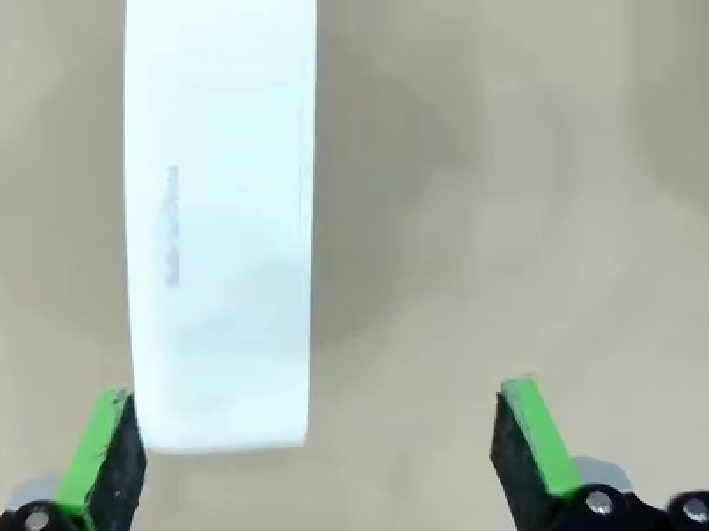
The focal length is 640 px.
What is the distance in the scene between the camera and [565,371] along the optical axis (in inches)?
10.47

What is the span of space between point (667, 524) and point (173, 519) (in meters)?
0.22

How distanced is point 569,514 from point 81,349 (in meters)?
0.19

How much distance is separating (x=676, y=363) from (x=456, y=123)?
16.0cm

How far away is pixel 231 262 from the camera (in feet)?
0.52

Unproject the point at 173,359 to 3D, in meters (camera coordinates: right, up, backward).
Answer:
(-0.047, -0.025, -0.161)

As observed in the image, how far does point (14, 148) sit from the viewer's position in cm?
20.6

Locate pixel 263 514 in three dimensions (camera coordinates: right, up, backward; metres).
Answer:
(-0.038, -0.107, -0.259)

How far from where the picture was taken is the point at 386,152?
23.0cm

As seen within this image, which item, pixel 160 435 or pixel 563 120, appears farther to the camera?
pixel 563 120

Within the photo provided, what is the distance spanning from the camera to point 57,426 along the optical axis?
23.4cm

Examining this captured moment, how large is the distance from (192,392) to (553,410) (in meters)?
0.17

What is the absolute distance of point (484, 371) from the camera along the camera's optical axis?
259 millimetres

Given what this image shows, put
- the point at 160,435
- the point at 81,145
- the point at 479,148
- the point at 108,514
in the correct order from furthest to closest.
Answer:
the point at 479,148, the point at 81,145, the point at 160,435, the point at 108,514

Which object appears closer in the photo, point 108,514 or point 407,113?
point 108,514

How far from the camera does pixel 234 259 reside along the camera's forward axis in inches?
6.25

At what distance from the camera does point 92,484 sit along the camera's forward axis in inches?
4.07

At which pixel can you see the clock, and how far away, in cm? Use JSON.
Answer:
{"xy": [219, 206], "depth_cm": 15.5}
